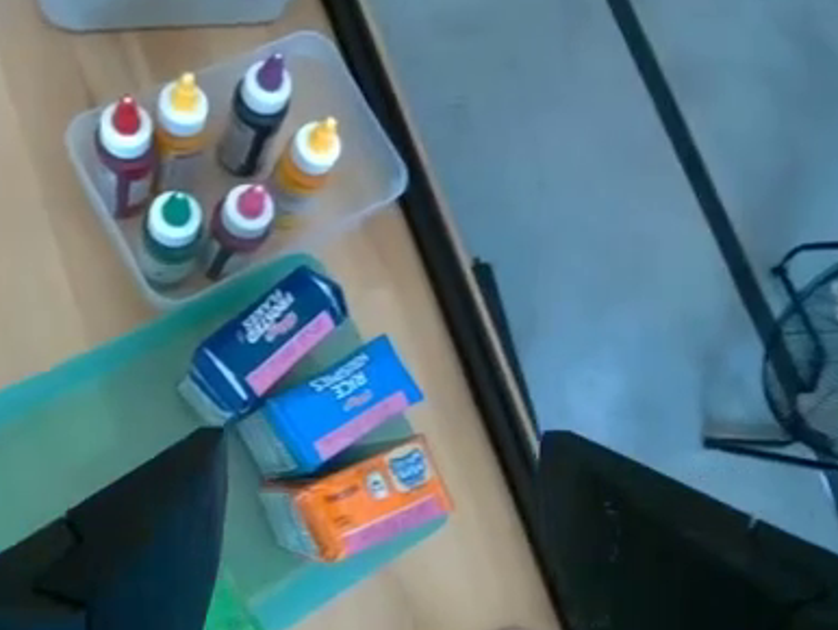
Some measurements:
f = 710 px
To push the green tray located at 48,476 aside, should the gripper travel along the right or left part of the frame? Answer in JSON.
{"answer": "left"}
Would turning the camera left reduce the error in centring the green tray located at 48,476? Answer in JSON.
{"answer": "yes"}
